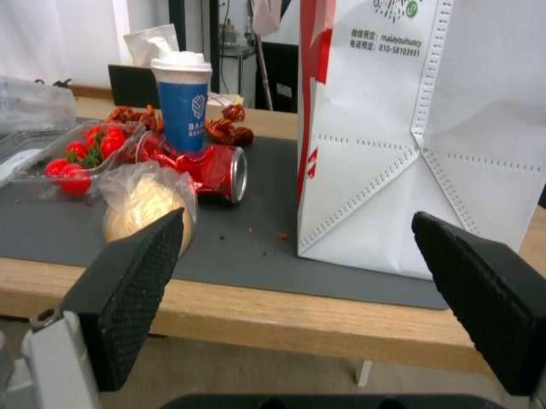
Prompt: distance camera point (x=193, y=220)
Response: 11.6 inches.

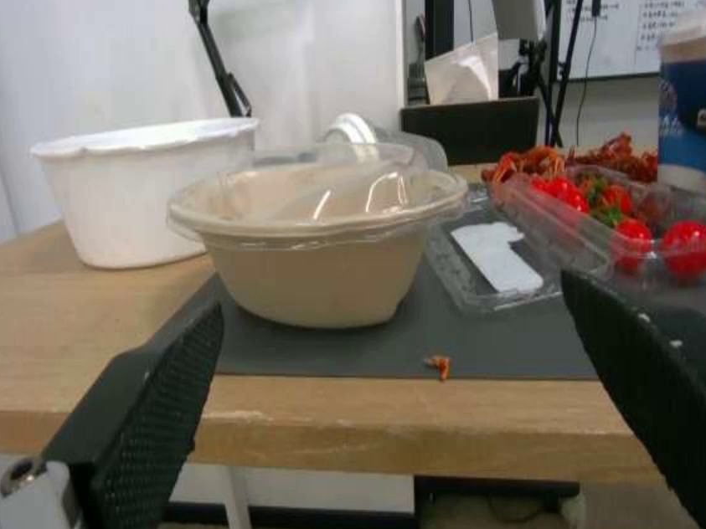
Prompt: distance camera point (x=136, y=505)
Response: 3.1 inches.

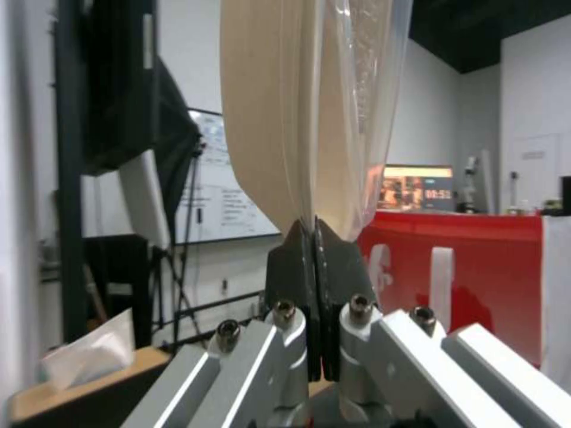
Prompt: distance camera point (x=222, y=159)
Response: 99.7 inches.

